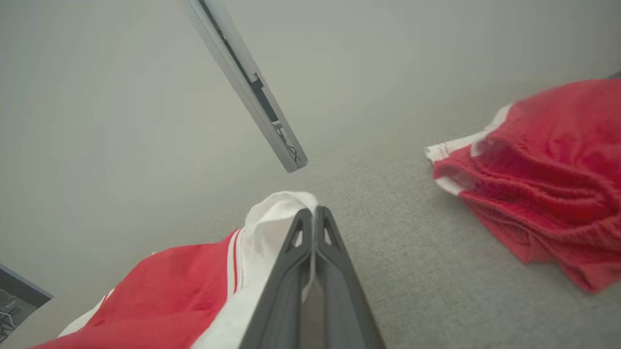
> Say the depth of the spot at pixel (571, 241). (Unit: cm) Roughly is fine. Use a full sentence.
Relative to the camera, the spot at pixel (571, 241) sits at a depth of 10 centimetres.
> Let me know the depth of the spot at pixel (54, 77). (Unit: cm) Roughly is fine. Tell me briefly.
The depth of the spot at pixel (54, 77) is 53 centimetres.
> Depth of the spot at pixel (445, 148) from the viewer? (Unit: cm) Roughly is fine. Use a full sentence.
The distance between the lens and the spot at pixel (445, 148) is 24 centimetres.
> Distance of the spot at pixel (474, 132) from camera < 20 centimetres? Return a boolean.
false
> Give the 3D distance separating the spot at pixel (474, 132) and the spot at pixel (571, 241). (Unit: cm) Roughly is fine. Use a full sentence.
The distance separating the spot at pixel (474, 132) and the spot at pixel (571, 241) is roughly 18 centimetres.
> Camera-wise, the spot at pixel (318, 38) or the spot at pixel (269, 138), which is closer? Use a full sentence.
For the spot at pixel (318, 38) versus the spot at pixel (269, 138), closer to the camera is the spot at pixel (318, 38).
